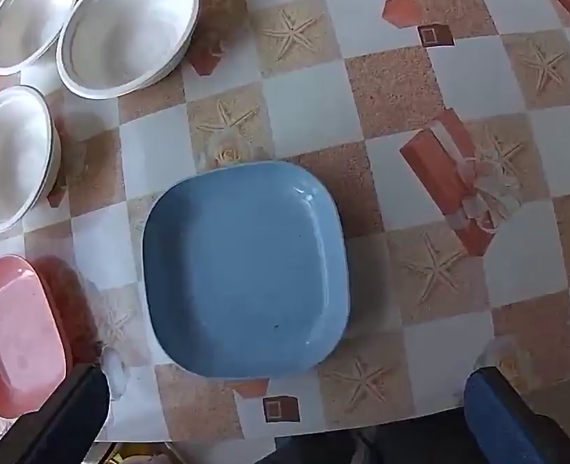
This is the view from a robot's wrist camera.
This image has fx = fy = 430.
Q1. Which one is closer up, the point at (80, 322) or the point at (397, 377)? Reply in plain English.
A1. In this photo, of the point at (80, 322) and the point at (397, 377), the one closer to the camera is the point at (397, 377).

